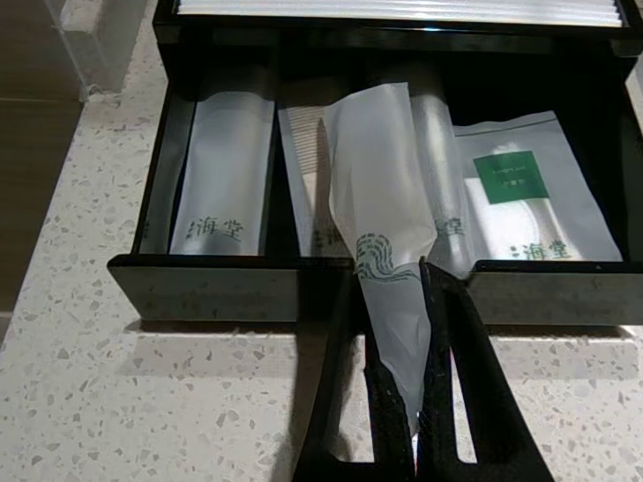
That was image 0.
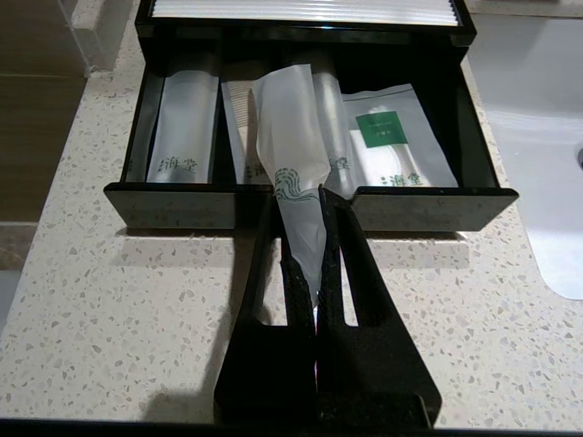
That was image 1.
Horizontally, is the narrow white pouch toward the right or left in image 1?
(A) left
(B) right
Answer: B
